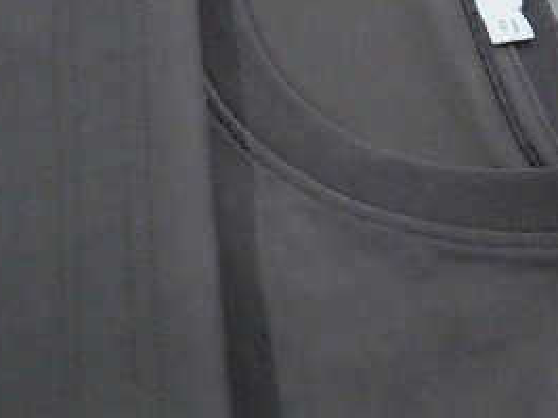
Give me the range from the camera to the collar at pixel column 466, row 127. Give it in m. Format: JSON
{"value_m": 0.245}
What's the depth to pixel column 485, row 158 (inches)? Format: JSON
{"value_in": 9.5}
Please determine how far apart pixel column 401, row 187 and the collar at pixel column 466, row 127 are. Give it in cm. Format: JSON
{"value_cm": 2.4}
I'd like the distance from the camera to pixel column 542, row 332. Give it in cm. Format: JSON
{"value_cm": 21.9}
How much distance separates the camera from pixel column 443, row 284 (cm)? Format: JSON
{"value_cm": 22.7}
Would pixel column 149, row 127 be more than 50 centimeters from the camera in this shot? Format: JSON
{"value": false}
